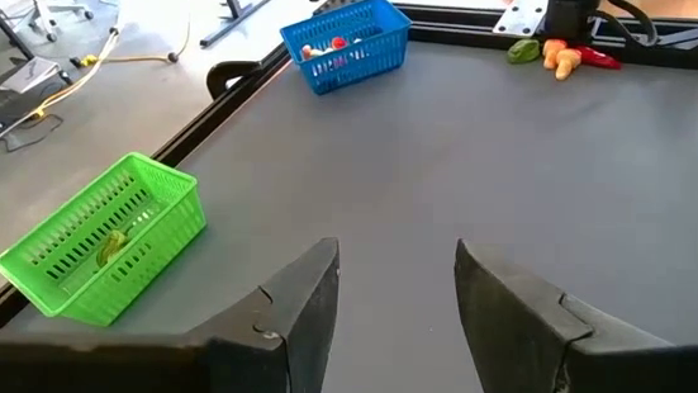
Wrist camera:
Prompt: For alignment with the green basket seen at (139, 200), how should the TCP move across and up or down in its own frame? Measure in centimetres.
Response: 24 left, 10 down

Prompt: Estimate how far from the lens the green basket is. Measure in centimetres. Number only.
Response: 44

